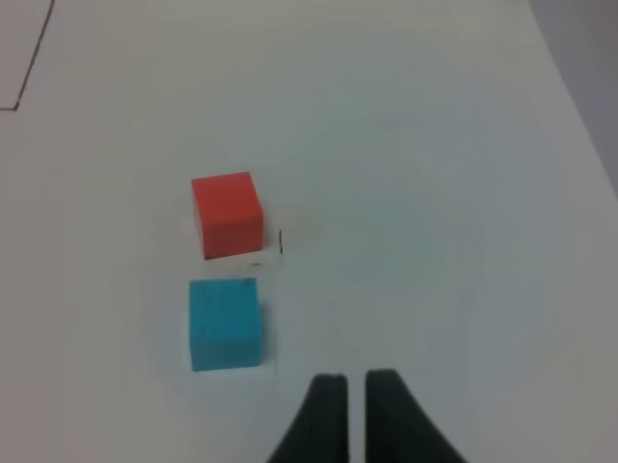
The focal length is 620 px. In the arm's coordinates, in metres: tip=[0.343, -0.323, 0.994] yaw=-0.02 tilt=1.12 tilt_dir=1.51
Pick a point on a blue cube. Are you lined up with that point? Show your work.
Blue cube: pixel (223, 307)
Going straight down, the gripper lands: below the image
Error right in the image: about -0.041 m
Error up in the image: about 0.157 m
Image right, in the arm's axes = (cos(yaw), sin(yaw)) = (cos(-0.02), sin(-0.02)) = (1.000, -0.020)
Image up, in the arm's axes = (-sin(yaw), cos(yaw)) = (0.020, 1.000)
Move = error right * image right + error up * image up = -0.041 * (1.000, -0.020) + 0.157 * (0.020, 1.000) = (-0.038, 0.158) m
New position = tip + move = (0.343, -0.323) + (-0.038, 0.158) = (0.305, -0.165) m
Distance to move = sqrt((-0.038)^2 + 0.158^2) = 0.163 m
Lined up (within 0.02 m)? 0.163 >= 0.02, so no
